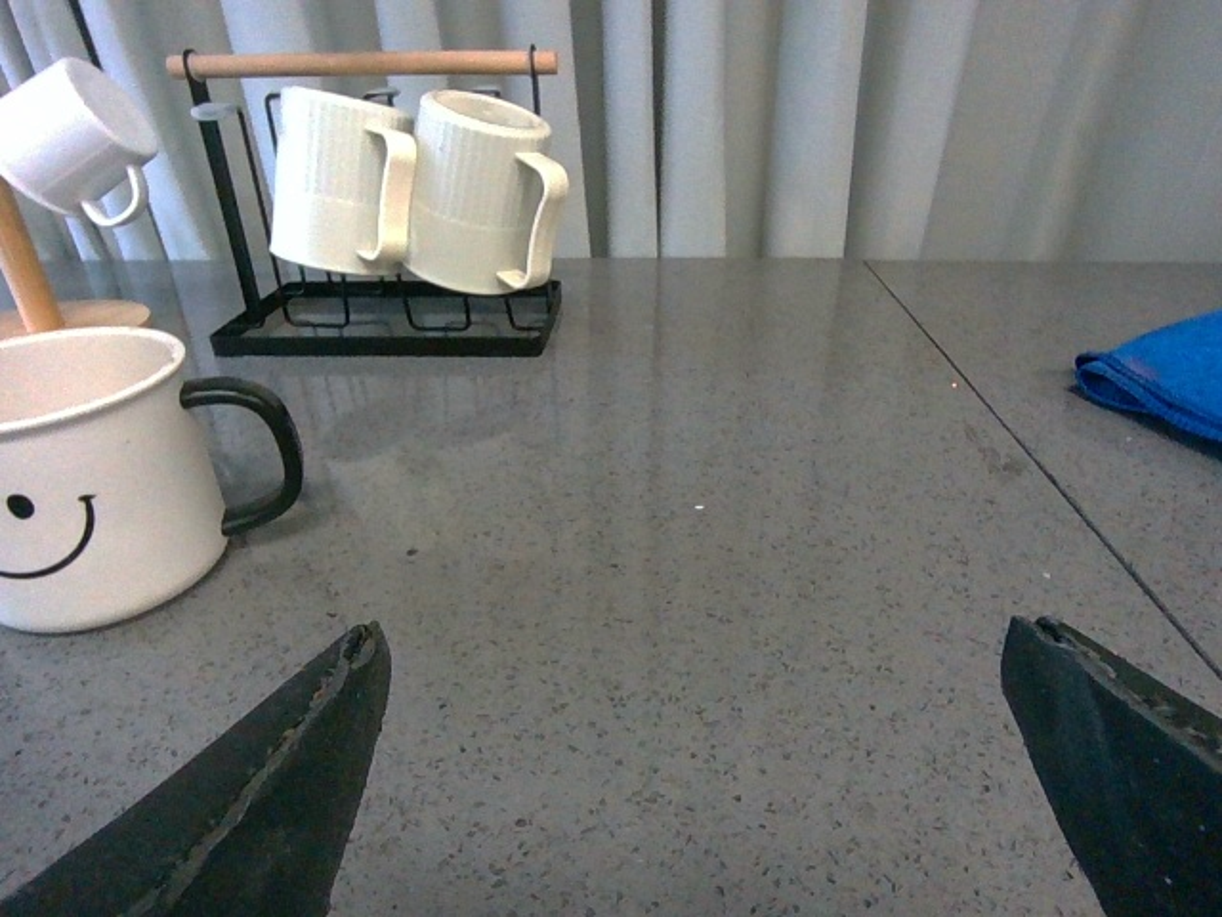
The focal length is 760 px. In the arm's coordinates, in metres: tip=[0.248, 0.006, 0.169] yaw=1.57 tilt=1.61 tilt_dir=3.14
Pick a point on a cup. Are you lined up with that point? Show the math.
Cup: pixel (96, 480)
Where the gripper would land if lowered straight down: below the picture
Gap right in the picture ≈ -0.178 m
Gap up in the picture ≈ 0.136 m
Picture right, in the arm's axes = (cos(yaw), sin(yaw)) = (cos(1.57), sin(1.57)) = (0.001, 1.000)
Picture up, in the arm's axes = (-sin(yaw), cos(yaw)) = (-1.000, 0.001)
Move = gap right * picture right + gap up * picture up = -0.178 * (0.001, 1.000) + 0.136 * (-1.000, 0.001) = (-0.136, -0.178) m
Goal = tip + move = (0.248, 0.006) + (-0.136, -0.178) = (0.112, -0.172) m
Length of the move = sqrt((-0.136)^2 + (-0.178)^2) = 0.224 m
Lined up (within 0.02 m)? 0.224 >= 0.02, so no
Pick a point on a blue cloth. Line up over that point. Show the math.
Blue cloth: pixel (1161, 373)
Where the gripper would land if lowered straight down: below the picture
Gap right in the picture ≈ 0.282 m
Gap up in the picture ≈ 0.303 m
Picture right, in the arm's axes = (cos(yaw), sin(yaw)) = (cos(1.57), sin(1.57)) = (0.001, 1.000)
Picture up, in the arm's axes = (-sin(yaw), cos(yaw)) = (-1.000, 0.001)
Move = gap right * picture right + gap up * picture up = 0.282 * (0.001, 1.000) + 0.303 * (-1.000, 0.001) = (-0.303, 0.282) m
Goal = tip + move = (0.248, 0.006) + (-0.303, 0.282) = (-0.055, 0.288) m
Length of the move = sqrt((-0.303)^2 + 0.282^2) = 0.414 m
Lined up to begin with (within 0.02 m)? 0.414 >= 0.02, so no
